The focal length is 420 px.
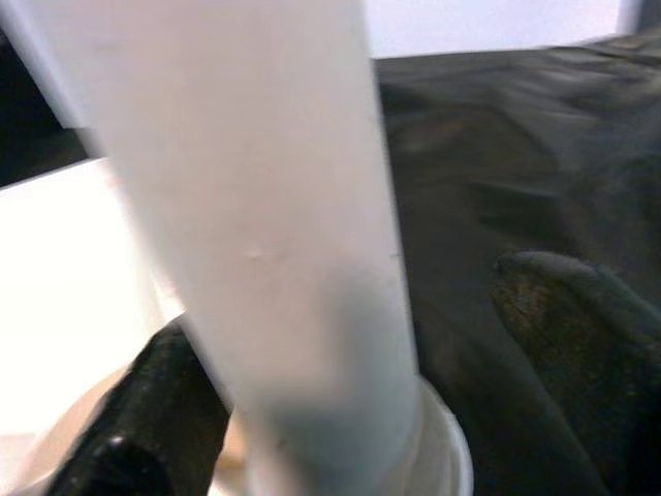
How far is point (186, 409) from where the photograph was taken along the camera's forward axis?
67mm

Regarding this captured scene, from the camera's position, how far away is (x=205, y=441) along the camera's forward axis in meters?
0.07

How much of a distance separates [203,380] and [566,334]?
6.5cm

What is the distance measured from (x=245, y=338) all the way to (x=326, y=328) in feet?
0.04

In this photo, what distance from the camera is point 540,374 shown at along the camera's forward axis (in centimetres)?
9.1

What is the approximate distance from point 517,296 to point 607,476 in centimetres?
3.3

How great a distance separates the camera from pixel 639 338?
0.06m

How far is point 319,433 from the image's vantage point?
7.2 cm

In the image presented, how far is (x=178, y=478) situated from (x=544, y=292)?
7.0cm

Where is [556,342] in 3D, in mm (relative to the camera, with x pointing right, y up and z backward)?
(43, -19, -80)

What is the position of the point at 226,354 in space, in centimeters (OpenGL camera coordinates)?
(-1.7, -1.8, -6.7)

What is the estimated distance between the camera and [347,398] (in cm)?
7.0

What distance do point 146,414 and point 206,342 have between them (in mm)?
14

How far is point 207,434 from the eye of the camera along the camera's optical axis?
69 millimetres

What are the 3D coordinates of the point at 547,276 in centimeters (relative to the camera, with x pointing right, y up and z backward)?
(4.0, -0.6, -7.6)

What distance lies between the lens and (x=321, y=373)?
6.7 cm

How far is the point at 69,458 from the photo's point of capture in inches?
2.41
